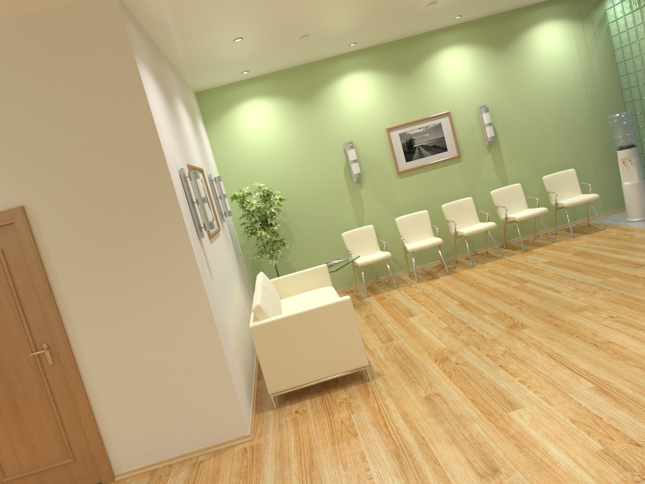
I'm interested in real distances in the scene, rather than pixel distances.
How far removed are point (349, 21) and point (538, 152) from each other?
12.6 feet

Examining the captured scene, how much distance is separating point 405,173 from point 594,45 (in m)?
3.43

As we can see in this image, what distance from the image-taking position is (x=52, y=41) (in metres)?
3.82

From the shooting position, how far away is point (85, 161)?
3921 millimetres

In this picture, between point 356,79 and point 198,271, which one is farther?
point 356,79

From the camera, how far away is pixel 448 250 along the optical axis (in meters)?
8.46

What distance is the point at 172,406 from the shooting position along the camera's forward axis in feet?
13.6

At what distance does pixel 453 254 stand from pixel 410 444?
525cm

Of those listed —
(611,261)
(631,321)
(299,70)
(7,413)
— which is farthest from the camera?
(299,70)

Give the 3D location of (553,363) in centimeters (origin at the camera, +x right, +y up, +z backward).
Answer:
(171, -89, -411)

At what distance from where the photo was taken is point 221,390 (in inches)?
164

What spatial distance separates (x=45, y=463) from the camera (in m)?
4.11

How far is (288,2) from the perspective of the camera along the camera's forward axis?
506 cm

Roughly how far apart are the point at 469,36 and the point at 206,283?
5.97 m

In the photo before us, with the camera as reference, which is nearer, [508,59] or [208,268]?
[208,268]

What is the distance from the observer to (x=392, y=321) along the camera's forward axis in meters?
6.22

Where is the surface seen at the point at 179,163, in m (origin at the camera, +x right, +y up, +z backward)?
(-1.17, 0.64, -4.54)

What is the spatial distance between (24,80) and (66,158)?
584 mm

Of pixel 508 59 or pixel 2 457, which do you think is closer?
pixel 2 457

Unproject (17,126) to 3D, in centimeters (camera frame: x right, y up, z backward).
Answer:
(-211, 80, -386)

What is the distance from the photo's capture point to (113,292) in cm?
402

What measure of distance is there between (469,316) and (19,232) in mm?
4106

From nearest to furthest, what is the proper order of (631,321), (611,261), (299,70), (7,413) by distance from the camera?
(7,413) < (631,321) < (611,261) < (299,70)
